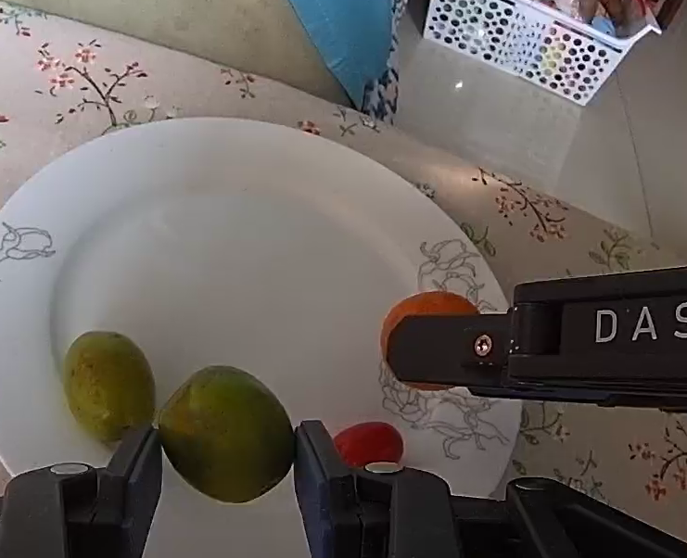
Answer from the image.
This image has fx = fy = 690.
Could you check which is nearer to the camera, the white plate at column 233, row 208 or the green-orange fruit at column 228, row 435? Looks like the green-orange fruit.
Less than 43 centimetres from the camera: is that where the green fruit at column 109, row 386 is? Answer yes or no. yes
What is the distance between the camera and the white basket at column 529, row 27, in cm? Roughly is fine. 114 centimetres, roughly.
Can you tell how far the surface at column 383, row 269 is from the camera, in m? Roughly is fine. That's 0.29 metres.
